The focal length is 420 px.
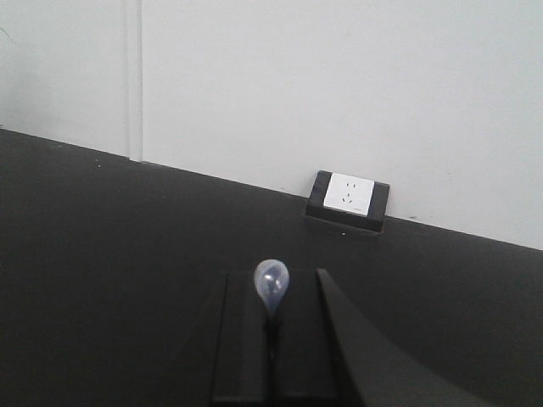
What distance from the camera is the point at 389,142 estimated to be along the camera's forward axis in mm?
818

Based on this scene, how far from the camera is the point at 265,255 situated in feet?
2.170

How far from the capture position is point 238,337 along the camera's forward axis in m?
0.087

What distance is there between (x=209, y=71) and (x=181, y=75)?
64 millimetres

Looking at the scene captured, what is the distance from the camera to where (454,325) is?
56.0 centimetres

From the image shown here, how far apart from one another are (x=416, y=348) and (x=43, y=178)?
73.1cm

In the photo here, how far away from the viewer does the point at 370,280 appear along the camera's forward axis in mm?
635

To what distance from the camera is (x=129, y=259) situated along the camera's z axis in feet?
1.964

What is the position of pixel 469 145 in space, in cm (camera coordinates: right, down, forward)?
(36.6, -8.4, 77.9)

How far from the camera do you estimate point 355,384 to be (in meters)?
0.069

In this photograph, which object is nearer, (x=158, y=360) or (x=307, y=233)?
(x=158, y=360)

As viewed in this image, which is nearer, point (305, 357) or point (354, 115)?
point (305, 357)

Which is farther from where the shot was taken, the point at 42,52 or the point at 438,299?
the point at 42,52

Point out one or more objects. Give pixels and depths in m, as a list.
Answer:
- translucent whitish pipette (271, 284): 0.105 m

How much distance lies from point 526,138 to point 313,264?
44.8 cm

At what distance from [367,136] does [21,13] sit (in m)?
0.824

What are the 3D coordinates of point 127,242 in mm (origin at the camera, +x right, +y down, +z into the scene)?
(-221, 81, 641)

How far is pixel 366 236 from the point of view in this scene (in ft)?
2.524
